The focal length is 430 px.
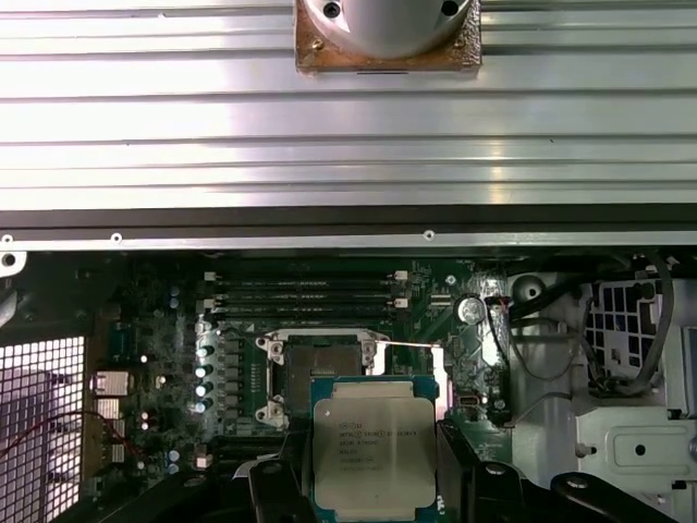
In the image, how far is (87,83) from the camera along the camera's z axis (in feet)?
1.223

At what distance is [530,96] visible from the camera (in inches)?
14.34

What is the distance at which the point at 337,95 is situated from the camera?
1.207 feet

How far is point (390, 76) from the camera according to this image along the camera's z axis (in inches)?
14.52

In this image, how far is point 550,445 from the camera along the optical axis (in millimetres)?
336

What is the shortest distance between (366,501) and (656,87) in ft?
1.334

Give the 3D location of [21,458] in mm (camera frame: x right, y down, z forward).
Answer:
(-248, 145, 323)

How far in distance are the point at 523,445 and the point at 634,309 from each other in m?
0.136

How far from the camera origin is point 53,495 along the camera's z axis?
0.342 meters

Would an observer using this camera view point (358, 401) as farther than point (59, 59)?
No

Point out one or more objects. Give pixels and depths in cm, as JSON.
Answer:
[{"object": "cpu", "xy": [374, 449], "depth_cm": 14.5}, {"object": "thin locking lever", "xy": [407, 343], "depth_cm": 32.9}]

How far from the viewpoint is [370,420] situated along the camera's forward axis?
14.6 centimetres

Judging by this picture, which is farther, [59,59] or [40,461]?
[59,59]

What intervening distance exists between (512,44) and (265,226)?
307 millimetres

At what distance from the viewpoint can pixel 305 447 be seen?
12.9cm

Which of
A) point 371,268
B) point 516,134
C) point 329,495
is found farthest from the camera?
point 516,134

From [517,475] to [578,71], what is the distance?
0.374m

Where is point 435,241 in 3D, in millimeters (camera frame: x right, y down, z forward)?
(37, -11, 186)
